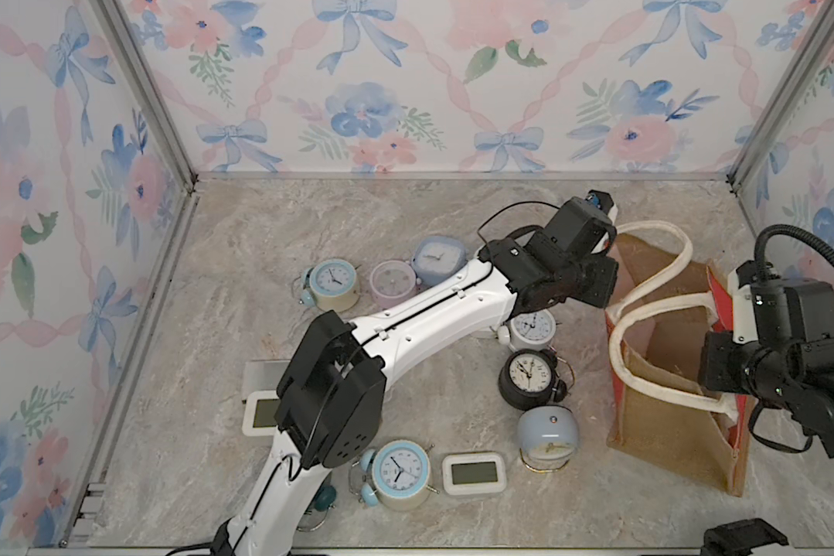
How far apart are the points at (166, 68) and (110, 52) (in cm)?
9.7
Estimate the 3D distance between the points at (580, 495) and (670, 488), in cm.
13.5
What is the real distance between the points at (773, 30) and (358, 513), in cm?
104.9
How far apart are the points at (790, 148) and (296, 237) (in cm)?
97.2
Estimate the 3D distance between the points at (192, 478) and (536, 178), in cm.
85.0
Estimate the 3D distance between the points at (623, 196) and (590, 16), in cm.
38.6
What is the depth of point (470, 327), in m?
0.598
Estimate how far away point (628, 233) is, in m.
0.842
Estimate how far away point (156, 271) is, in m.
1.138
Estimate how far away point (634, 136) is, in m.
1.203
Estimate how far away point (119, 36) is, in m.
0.975
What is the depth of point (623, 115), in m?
1.158
